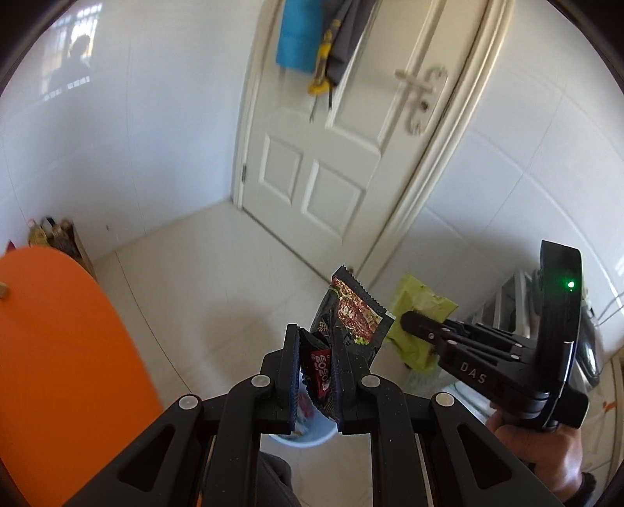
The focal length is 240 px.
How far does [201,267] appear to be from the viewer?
40.85 inches

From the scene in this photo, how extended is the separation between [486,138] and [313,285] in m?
0.94

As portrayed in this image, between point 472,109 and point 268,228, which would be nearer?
point 472,109

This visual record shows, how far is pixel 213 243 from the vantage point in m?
1.15

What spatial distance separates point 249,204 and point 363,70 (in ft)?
2.94

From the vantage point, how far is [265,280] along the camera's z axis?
43.25 inches

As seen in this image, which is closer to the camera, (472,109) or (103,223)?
(472,109)

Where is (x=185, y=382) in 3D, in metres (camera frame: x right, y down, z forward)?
(-0.446, 0.412, 0.715)

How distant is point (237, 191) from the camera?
121.8 centimetres

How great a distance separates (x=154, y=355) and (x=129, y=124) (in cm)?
83.6

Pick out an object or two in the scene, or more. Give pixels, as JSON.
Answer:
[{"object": "dark wrapper", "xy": [353, 318]}]

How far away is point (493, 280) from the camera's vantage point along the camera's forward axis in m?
0.64

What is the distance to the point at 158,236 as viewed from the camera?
1055mm

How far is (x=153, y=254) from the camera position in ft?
3.28

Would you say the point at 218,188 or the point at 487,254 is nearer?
the point at 487,254

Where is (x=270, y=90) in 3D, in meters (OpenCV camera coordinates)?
(-0.168, -0.718, 0.811)

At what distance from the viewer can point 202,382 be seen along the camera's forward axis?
0.74m

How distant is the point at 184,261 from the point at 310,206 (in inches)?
24.68
